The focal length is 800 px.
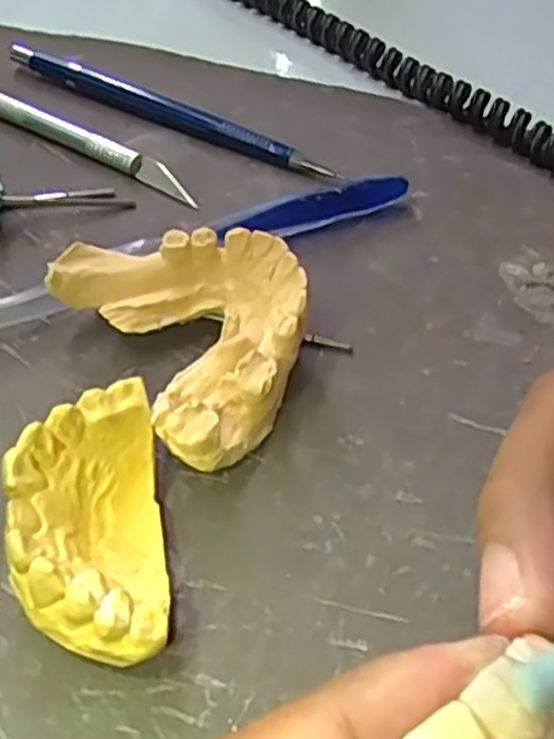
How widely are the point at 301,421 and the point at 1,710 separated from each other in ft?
0.301

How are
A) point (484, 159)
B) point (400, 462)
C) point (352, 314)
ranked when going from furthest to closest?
point (484, 159), point (352, 314), point (400, 462)

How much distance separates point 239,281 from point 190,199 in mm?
56

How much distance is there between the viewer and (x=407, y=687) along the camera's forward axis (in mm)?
100

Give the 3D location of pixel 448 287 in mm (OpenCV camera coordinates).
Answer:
(52, -25, 243)

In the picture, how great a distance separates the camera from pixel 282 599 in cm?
17.7

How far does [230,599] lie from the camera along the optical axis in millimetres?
176

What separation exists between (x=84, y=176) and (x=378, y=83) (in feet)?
0.435

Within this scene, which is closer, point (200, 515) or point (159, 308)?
point (200, 515)

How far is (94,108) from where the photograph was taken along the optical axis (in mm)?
292

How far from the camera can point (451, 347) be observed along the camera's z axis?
0.229 metres

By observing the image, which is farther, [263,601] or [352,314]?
[352,314]

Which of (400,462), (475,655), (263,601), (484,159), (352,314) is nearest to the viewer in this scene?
(475,655)

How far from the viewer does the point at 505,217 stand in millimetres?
268

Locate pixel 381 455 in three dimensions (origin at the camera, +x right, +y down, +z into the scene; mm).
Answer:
(26, 21, 203)

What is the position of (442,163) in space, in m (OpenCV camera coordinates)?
(0.060, -0.075, 0.286)

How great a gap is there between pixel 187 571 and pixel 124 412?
37 millimetres

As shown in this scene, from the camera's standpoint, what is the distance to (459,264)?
9.94 inches

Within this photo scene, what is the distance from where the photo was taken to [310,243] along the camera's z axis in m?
0.252

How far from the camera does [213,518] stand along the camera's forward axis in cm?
18.8

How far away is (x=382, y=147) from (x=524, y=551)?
0.676ft

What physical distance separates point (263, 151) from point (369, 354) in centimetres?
9.4

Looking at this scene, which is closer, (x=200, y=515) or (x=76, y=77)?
(x=200, y=515)
